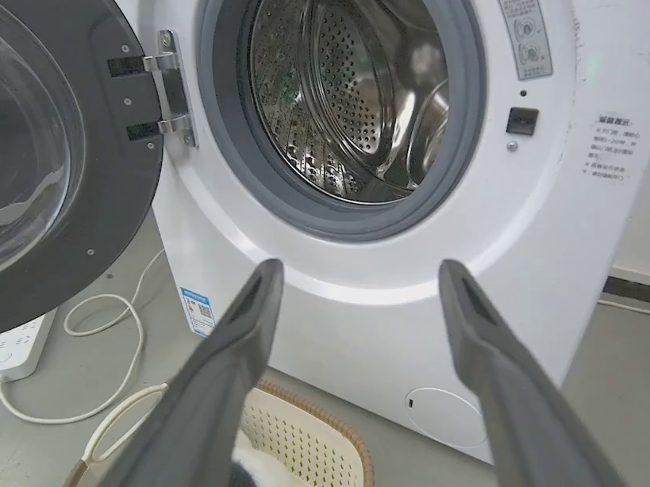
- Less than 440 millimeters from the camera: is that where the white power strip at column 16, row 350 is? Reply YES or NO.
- NO
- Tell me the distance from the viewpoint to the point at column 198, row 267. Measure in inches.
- 25.1 inches
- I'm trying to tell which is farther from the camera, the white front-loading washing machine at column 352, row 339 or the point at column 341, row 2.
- the point at column 341, row 2
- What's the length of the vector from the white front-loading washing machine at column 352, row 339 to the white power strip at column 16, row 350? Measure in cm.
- 66.7 centimeters
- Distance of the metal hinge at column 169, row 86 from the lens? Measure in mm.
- 489 millimeters
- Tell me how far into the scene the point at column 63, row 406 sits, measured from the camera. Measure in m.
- 0.668 meters
